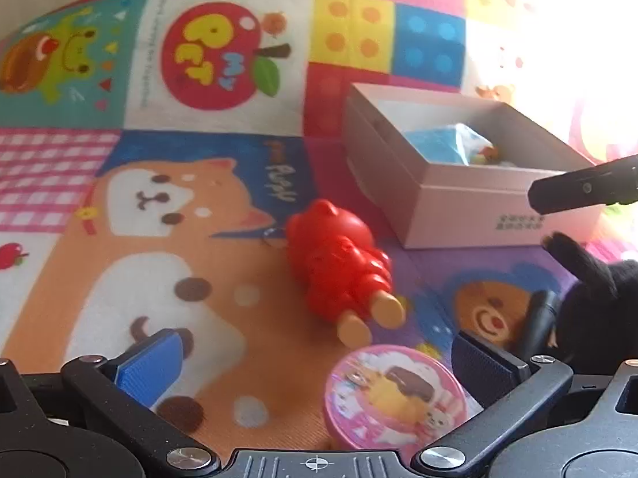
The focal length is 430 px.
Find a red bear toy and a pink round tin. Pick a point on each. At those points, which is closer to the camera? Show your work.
Red bear toy: pixel (334, 255), depth: about 21.7 cm
Pink round tin: pixel (388, 396), depth: about 15.2 cm
Compare the depths: 15.2 < 21.7
Closer to the camera: pink round tin
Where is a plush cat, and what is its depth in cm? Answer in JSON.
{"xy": [615, 315], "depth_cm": 17.9}
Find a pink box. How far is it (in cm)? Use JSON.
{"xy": [436, 206], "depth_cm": 28.9}
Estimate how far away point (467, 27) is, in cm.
49.2
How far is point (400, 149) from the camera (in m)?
0.310
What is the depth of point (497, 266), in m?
0.303
